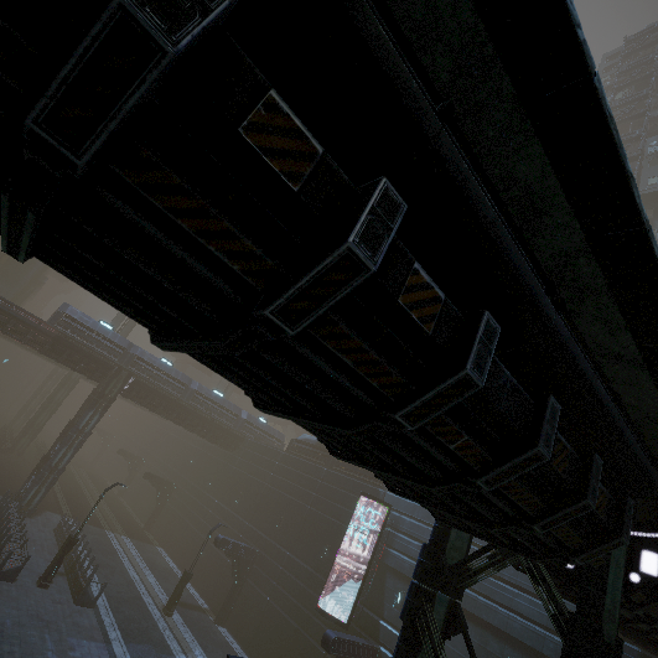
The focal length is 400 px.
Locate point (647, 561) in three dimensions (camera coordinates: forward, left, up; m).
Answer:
(6.42, -5.22, -3.81)

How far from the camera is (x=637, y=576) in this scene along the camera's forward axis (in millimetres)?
6409

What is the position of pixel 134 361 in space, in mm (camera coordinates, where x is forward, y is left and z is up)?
(33640, 16136, -2662)

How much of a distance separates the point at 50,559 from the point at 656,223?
2186 inches

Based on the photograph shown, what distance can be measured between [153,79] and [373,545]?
26.2 metres

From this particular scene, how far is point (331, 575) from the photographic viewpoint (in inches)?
970

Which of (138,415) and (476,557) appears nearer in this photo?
(476,557)

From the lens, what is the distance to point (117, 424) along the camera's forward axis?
7079 cm

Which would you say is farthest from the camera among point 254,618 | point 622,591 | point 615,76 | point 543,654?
point 615,76

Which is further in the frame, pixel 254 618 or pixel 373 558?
pixel 254 618

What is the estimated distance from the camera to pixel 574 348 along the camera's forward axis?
3706 millimetres

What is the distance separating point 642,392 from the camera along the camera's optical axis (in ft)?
14.9

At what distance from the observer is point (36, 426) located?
1905 inches

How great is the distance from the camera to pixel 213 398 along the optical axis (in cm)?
3773

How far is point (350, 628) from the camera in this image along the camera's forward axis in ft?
71.3

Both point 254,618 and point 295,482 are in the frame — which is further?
point 295,482

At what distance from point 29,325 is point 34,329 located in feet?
1.38

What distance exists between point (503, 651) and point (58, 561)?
22307mm

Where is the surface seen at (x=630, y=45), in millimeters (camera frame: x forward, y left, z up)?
(58352, -46344, 43599)

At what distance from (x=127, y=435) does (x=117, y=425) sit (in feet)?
27.8

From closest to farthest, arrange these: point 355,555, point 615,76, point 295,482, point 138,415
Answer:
point 355,555 → point 295,482 → point 615,76 → point 138,415

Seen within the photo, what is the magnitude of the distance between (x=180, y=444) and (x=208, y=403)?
15.2m

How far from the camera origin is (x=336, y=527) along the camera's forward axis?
85.9 feet
